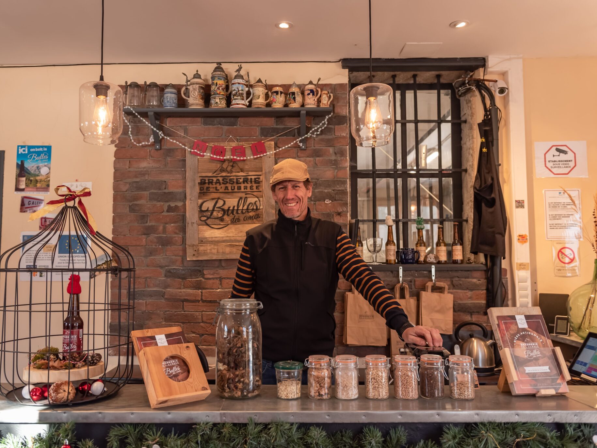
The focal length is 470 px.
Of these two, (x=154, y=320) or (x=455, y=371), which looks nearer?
(x=455, y=371)

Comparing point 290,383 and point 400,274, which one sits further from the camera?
point 400,274

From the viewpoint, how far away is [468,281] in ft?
10.4

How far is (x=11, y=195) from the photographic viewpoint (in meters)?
3.29

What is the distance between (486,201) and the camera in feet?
10.3

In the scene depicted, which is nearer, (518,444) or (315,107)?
(518,444)

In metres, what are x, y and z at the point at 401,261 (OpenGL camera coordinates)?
(0.71, -0.26, -3.23)

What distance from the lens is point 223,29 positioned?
2.80 m

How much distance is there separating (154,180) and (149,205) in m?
0.17

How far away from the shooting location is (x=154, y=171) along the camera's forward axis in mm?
3223

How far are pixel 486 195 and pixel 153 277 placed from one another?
2304 millimetres

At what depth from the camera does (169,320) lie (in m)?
3.13

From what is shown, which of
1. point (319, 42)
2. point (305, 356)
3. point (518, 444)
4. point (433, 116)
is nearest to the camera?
point (518, 444)

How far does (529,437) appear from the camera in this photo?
122 centimetres

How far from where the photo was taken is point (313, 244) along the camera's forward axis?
202 centimetres

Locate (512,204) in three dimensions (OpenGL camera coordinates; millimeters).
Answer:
(1455, 131, -3183)

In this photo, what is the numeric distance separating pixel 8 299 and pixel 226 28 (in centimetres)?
238

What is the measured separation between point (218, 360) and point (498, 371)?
172cm

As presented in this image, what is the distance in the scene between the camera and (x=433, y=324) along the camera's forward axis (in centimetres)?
302

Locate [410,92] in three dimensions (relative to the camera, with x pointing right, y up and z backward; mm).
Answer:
(868, 1013, -3621)

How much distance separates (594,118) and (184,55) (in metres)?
2.85

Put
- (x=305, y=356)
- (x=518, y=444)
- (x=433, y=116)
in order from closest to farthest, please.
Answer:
(x=518, y=444) → (x=305, y=356) → (x=433, y=116)

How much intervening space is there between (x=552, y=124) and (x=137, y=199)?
9.55ft
